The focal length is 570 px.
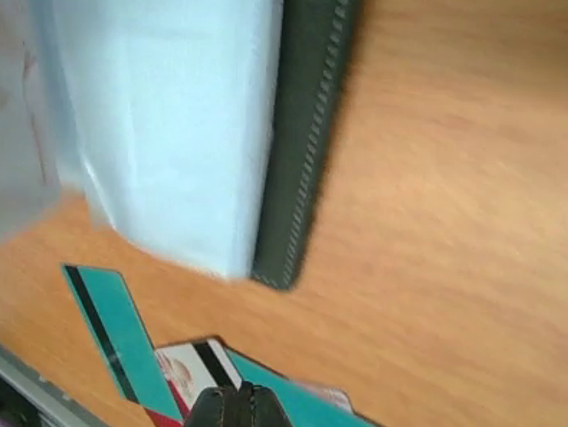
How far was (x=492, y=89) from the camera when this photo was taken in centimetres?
11.7

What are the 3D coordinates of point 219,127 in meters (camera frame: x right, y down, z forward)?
(-0.016, -0.021, 0.138)

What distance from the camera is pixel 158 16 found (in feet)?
0.42

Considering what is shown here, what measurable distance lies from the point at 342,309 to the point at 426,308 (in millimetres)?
28

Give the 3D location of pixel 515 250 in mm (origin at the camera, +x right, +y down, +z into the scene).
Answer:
(51, 8, 130)

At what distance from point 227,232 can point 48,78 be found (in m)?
0.07

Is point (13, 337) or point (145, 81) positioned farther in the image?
point (13, 337)

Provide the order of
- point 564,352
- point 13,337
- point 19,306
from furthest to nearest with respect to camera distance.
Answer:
point 13,337 → point 19,306 → point 564,352

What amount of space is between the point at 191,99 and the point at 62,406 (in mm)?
346

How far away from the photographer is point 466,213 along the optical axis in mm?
133

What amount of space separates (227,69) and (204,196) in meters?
0.04

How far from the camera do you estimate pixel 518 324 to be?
0.456ft

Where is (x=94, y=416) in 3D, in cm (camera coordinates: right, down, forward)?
(-13.1, 14.0, 37.8)

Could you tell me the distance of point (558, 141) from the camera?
0.375 feet

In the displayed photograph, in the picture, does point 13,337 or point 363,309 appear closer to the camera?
point 363,309

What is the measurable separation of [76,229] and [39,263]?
5.9cm

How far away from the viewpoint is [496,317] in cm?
14.1

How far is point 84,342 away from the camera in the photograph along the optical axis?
1.000 ft

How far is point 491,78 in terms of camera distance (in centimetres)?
11.6

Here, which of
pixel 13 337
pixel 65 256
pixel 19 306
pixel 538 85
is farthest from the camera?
pixel 13 337

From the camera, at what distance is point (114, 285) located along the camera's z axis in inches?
9.87

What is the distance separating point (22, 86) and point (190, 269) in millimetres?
90

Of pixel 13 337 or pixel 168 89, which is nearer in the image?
pixel 168 89
